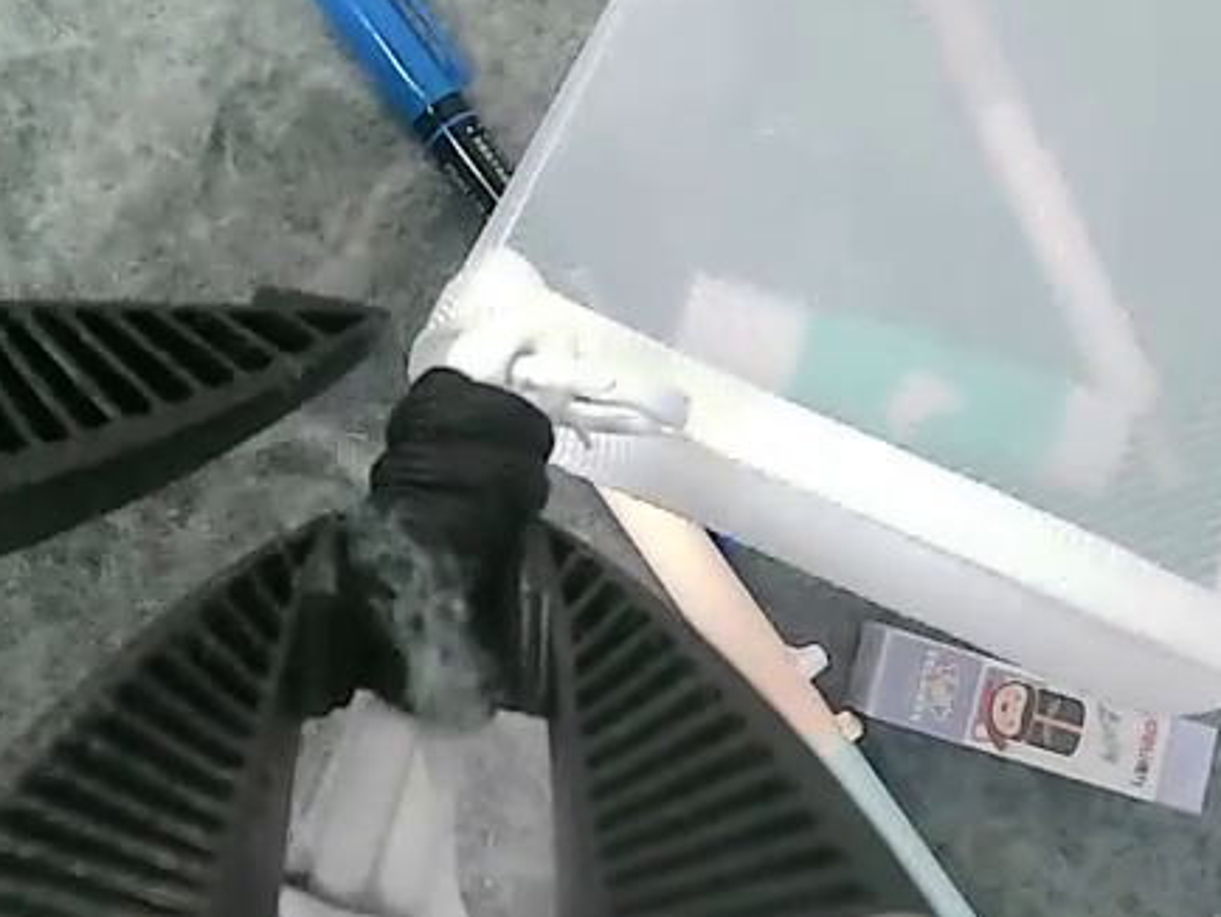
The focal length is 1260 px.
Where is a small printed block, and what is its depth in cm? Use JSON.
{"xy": [1019, 715], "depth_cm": 23.0}
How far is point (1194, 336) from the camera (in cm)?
24.3
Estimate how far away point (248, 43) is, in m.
0.255
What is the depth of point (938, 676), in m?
0.230
